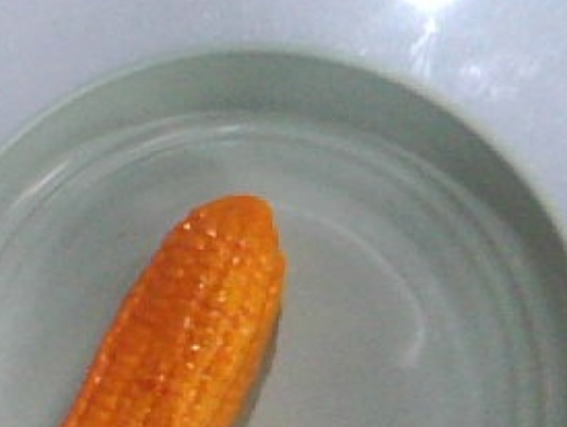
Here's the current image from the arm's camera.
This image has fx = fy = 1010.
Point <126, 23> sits 0.334 metres from the camera.
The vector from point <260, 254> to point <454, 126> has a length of 0.064 metres.
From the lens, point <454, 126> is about 0.287 metres away.
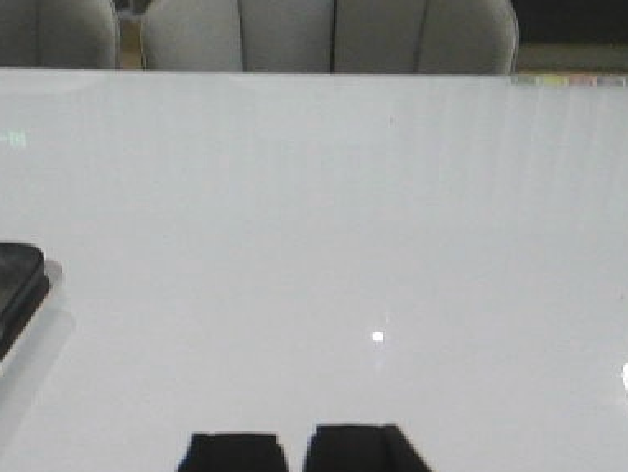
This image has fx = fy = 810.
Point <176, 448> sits 0.364 metres from the camera.
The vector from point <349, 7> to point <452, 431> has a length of 0.839 metres.
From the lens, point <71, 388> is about 0.398 metres away.
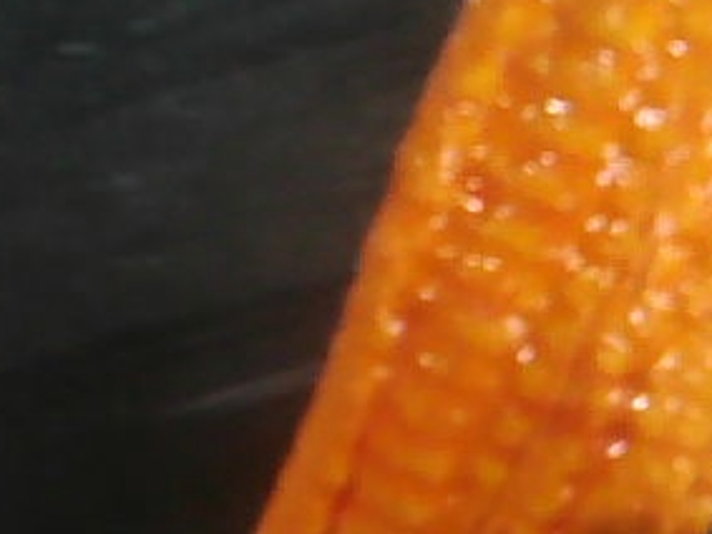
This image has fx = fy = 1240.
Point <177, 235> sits 0.142 metres from the camera.
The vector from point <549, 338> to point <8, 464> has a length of 0.079 metres.
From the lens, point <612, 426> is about 0.100 metres away.
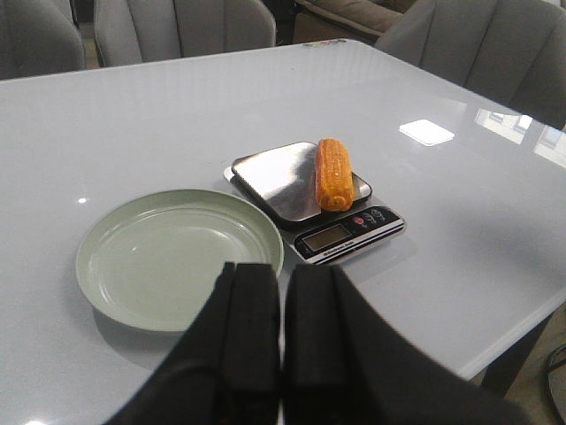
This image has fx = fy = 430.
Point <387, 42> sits 1.102 metres from the camera.
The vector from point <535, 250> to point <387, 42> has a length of 0.728 metres.
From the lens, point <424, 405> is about 0.061 metres away.
